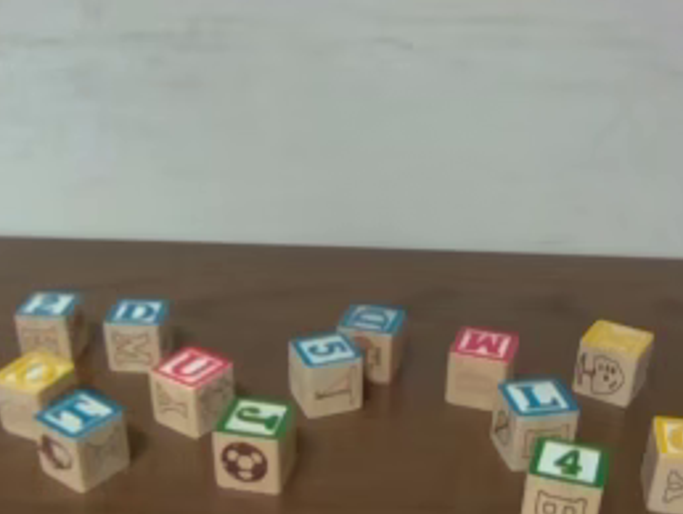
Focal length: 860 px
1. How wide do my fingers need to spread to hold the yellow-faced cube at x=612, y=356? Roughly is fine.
~4 centimeters
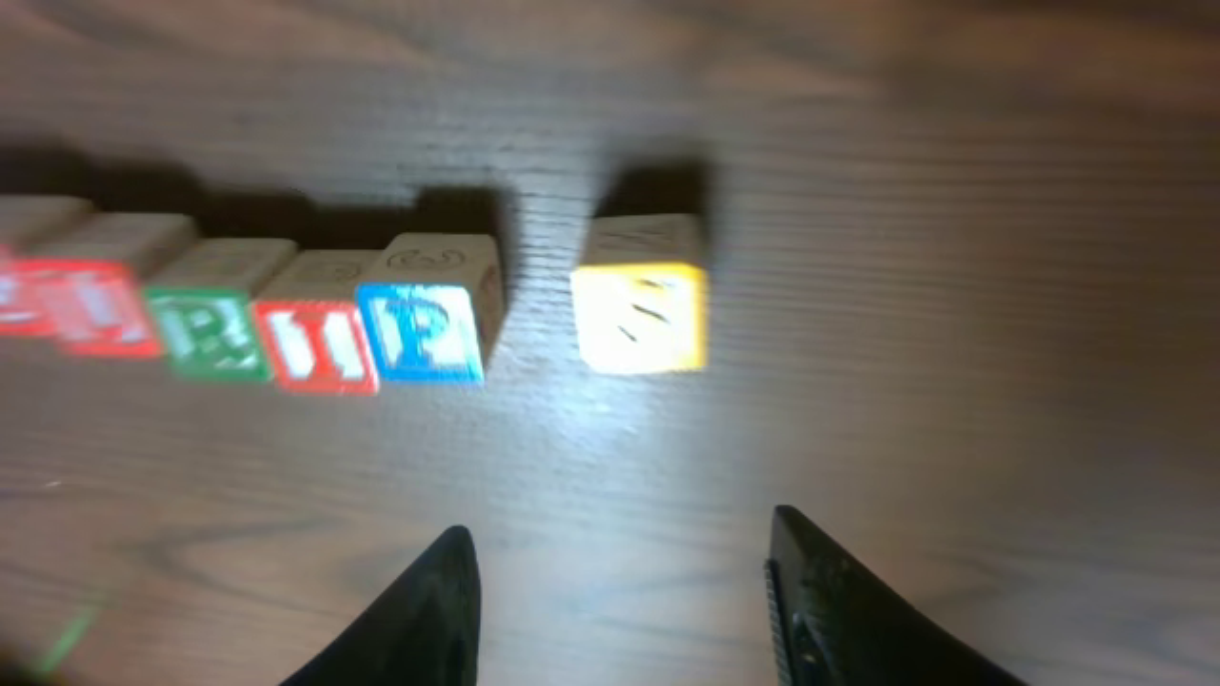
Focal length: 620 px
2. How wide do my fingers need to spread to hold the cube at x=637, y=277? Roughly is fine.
~3 centimeters
